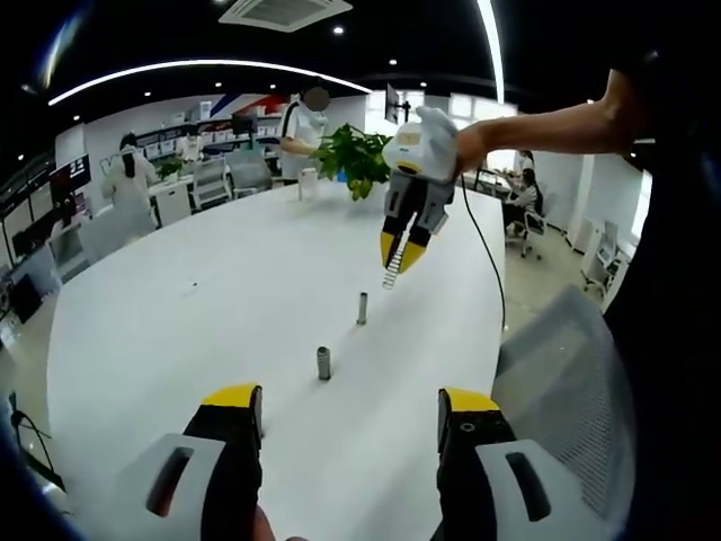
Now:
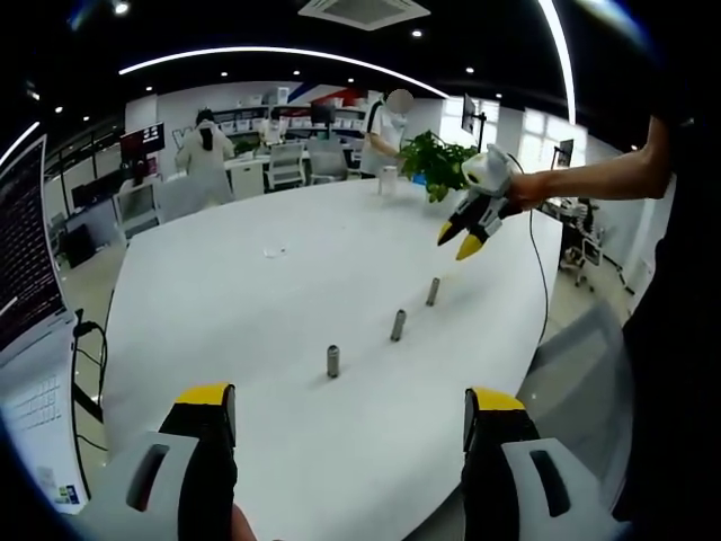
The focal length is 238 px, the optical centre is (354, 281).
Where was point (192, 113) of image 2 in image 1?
[117, 139]
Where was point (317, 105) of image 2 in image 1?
[238, 116]
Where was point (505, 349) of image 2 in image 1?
[463, 359]
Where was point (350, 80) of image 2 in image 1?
[272, 86]
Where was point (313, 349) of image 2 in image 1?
hidden
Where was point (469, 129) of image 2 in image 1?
[393, 119]
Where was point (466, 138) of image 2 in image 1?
[390, 127]
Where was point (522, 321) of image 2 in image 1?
[477, 319]
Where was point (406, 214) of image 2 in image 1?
[330, 217]
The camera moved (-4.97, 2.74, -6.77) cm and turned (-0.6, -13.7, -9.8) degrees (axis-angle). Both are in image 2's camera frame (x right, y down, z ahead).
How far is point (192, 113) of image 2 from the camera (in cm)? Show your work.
Match in image 1: (117, 139)
Lens distortion: too large to triangulate
Estimated depth: about 330.4 cm
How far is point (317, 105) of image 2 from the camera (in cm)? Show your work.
Match in image 1: (238, 116)
Lens distortion: too large to triangulate
Estimated depth: about 329.5 cm
